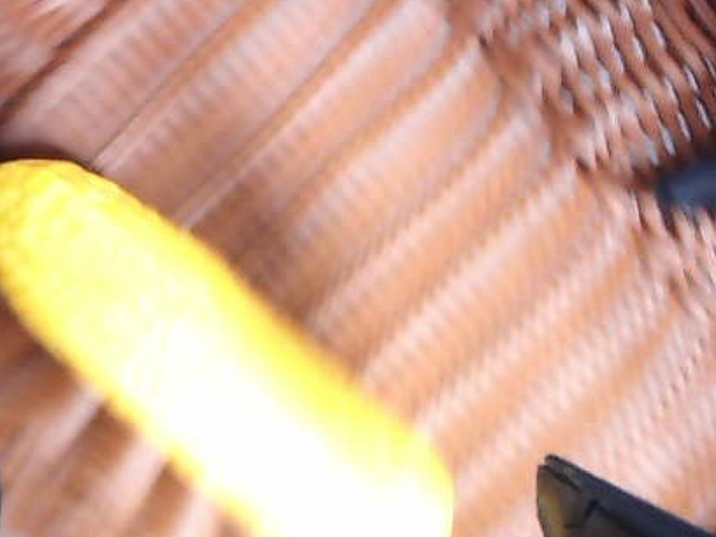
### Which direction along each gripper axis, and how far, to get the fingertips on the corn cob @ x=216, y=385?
Left: 0.015 m, then down: 0.021 m, then forward: 0.085 m.

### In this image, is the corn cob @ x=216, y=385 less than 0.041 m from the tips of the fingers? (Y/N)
N.

